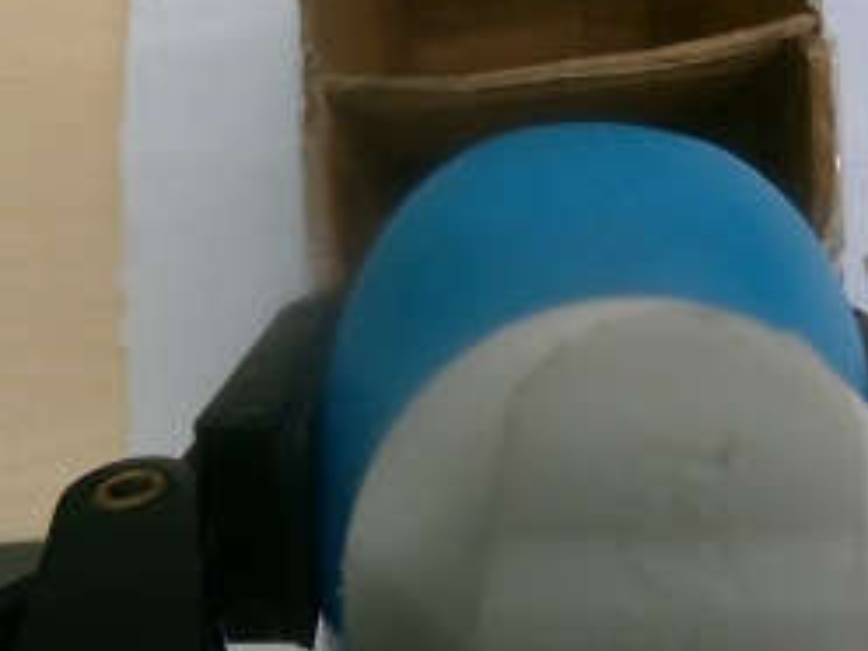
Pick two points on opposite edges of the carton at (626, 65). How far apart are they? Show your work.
True size ≈ 9.8 cm
Edge pixels: (306, 77), (827, 59)
Size in the image = √((827 - 306)² + (77 - 59)²) = 521 px
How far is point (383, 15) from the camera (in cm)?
23.6
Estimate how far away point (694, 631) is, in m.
0.052
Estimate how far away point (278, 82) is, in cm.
31.9
